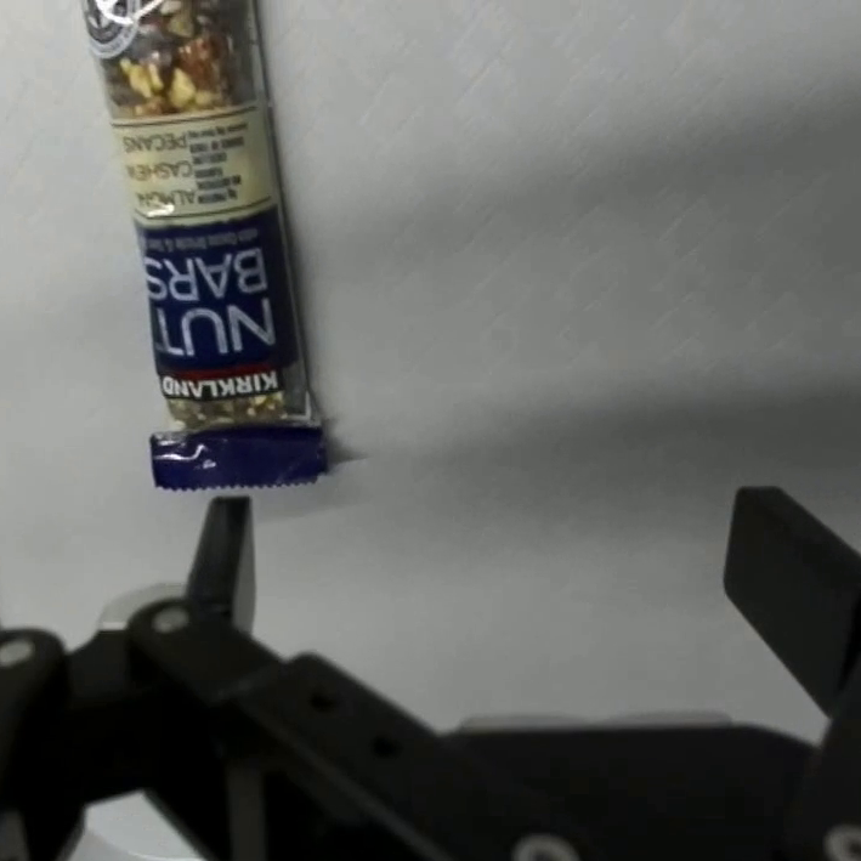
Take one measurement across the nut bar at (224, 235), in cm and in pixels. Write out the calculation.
True span ~ 3.5 cm
Opposite edges: (140, 249), (287, 226)
Span in the image = sqrt((287 - 140)**2 + (249 - 226)**2) = 149 px
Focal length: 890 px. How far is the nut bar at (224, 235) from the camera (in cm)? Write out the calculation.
Depth = focal length * true span / span in the image = 890 * 3.5 / 149 = 20.9 cm
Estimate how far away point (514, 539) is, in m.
0.254
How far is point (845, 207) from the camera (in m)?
0.204
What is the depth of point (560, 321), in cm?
22.4
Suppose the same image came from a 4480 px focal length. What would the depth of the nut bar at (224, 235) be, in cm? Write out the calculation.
Depth = focal length * true span / span in the image = 4480 * 3.5 / 149 = 105.2 cm
